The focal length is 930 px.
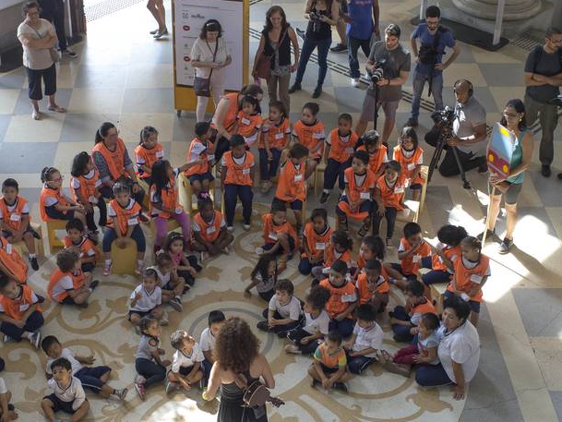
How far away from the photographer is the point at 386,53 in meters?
9.78

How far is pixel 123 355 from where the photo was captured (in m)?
7.43

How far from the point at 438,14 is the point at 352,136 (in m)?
1.91

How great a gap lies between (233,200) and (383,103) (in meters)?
2.21

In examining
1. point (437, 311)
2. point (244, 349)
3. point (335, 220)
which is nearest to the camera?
point (244, 349)

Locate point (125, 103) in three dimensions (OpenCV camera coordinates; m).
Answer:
(-1.86, -1.29, 11.03)

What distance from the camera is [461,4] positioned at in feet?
43.1

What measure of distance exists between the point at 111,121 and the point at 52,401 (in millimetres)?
4590

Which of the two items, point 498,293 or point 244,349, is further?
point 498,293

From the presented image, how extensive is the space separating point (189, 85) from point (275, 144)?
5.47 feet

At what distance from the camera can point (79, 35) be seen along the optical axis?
12545mm

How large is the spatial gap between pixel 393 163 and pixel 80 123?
13.0ft

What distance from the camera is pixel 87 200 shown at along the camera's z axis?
8516 mm

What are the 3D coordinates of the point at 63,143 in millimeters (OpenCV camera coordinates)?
(-2428, -752, 10194)

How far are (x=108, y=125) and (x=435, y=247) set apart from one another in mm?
3190

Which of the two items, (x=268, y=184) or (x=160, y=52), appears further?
(x=160, y=52)

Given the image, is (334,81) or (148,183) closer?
(148,183)

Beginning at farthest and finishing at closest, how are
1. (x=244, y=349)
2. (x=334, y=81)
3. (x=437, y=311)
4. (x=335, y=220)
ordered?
(x=334, y=81), (x=335, y=220), (x=437, y=311), (x=244, y=349)

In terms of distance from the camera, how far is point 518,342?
7.81 m

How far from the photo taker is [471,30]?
12972mm

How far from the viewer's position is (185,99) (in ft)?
35.0

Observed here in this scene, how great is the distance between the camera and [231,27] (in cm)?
1014

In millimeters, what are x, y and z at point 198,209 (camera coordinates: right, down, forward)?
(-765, -17, 8585)
